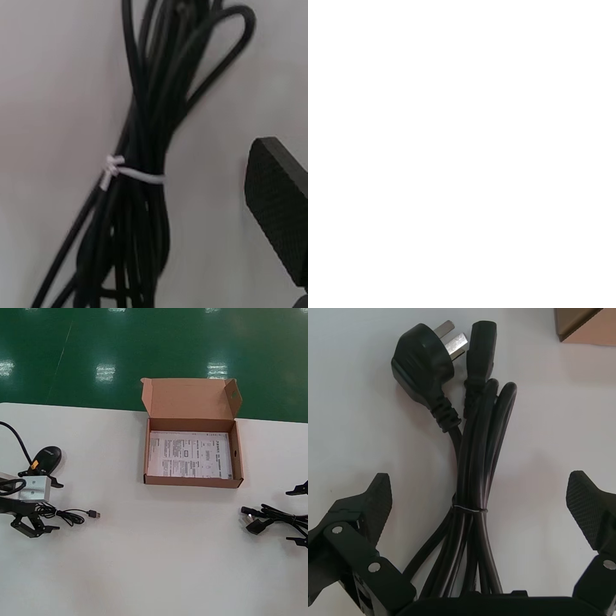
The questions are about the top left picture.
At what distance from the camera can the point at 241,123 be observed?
0.584ft

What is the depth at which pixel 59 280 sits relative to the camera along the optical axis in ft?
0.59

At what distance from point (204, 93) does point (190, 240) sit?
1.92 inches

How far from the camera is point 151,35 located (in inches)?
6.97

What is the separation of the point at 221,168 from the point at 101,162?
0.04 metres

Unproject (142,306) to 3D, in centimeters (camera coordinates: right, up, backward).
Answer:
(-0.5, -4.9, -17.6)

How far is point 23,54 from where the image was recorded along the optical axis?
0.18 metres

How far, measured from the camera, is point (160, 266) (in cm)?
17.6

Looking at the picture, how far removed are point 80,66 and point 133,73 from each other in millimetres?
22

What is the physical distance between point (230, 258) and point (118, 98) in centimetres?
6.4

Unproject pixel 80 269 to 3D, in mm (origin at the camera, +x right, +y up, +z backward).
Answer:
(-24, -37, -170)

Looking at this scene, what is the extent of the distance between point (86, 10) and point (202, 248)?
8.9cm

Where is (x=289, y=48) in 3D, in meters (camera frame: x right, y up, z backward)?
(0.042, 0.034, -0.176)

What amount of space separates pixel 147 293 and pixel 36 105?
0.07m

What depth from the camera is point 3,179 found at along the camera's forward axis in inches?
7.04

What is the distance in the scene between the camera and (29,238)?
180mm

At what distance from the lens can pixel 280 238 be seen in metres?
0.14

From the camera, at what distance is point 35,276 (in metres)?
0.18
